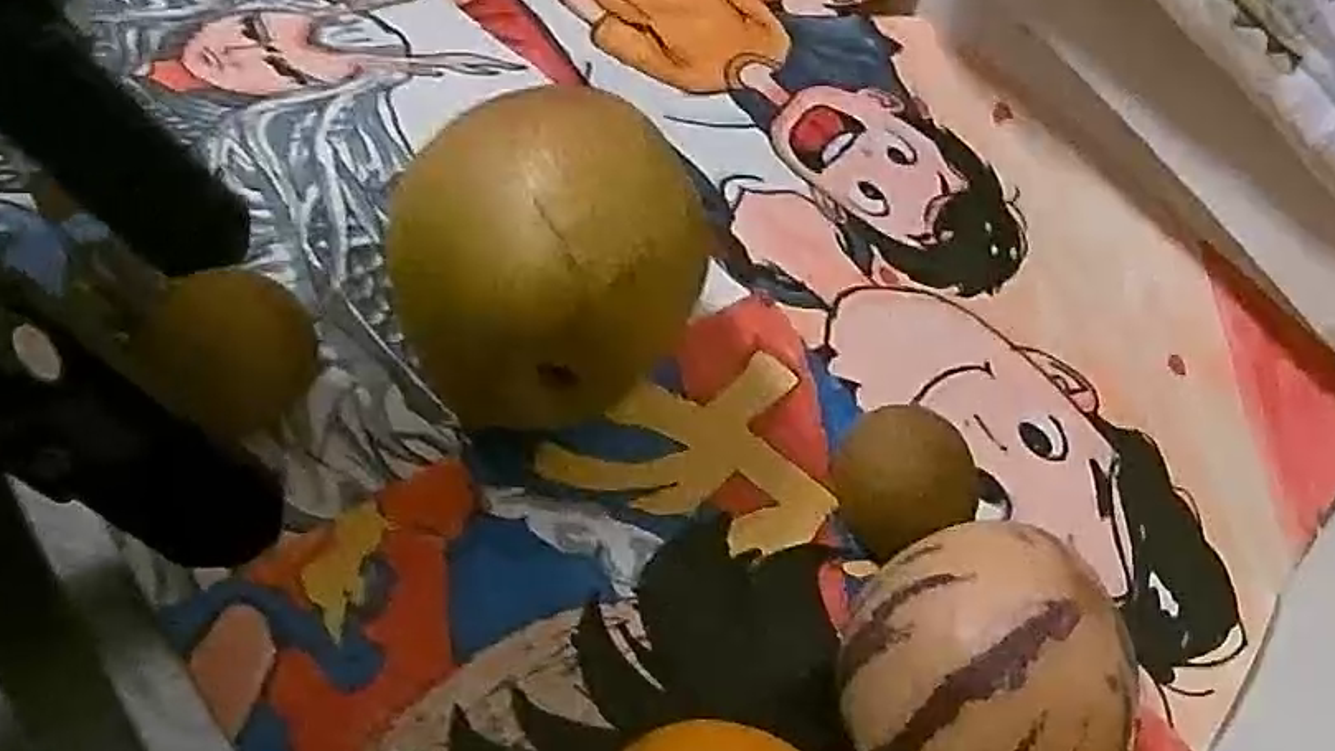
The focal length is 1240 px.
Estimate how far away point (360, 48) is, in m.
0.260
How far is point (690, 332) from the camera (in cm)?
24.6
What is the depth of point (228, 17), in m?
0.246
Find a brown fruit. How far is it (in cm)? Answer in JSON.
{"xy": [550, 243], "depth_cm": 18.1}
